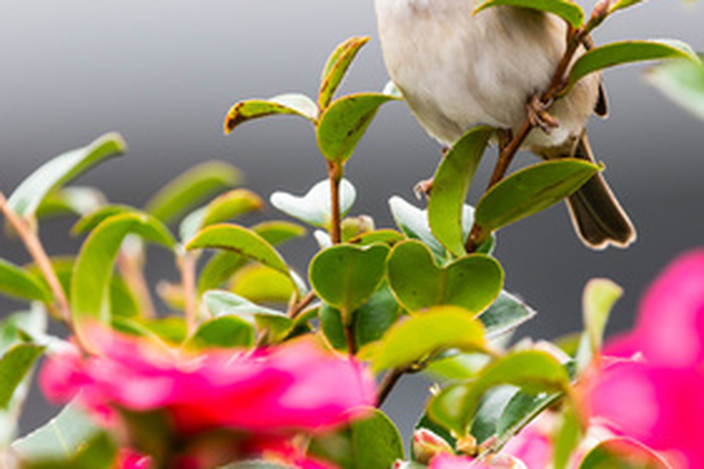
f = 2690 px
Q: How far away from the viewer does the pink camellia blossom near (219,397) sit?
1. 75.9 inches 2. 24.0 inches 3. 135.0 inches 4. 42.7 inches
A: 2
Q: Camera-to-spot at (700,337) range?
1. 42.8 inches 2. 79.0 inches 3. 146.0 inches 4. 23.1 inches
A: 4
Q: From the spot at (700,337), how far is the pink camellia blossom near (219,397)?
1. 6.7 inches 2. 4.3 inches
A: 2
